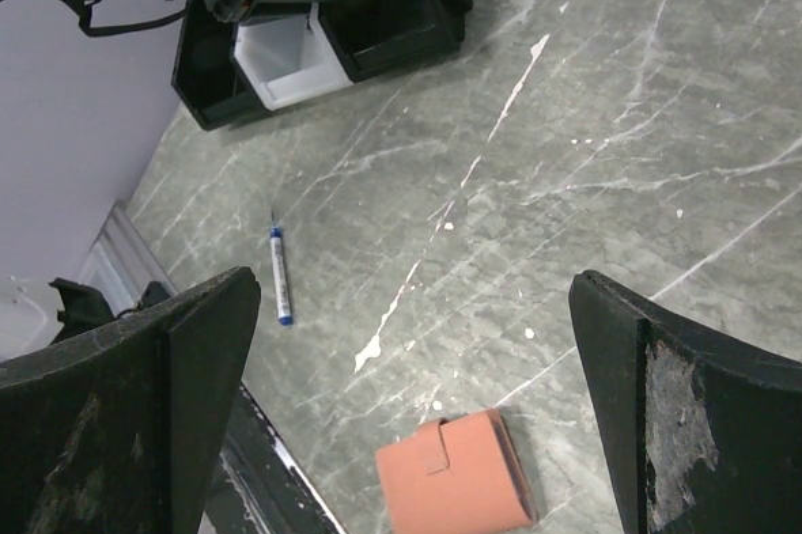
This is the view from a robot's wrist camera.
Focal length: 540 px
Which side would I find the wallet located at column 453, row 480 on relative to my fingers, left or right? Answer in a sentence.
Compared with the jaws, the wallet located at column 453, row 480 is off to the right.
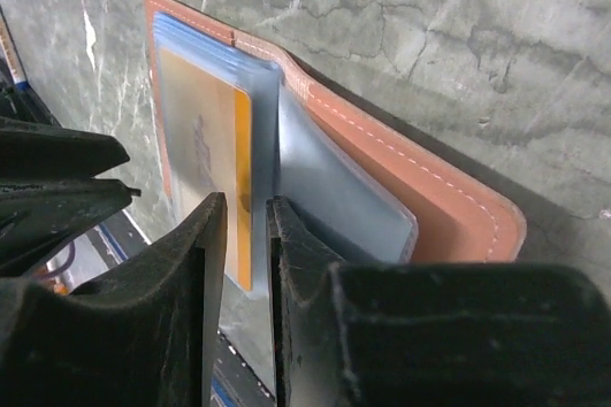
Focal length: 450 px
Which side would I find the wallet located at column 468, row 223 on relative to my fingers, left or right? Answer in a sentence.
Compared with the jaws, the wallet located at column 468, row 223 is off to the right.
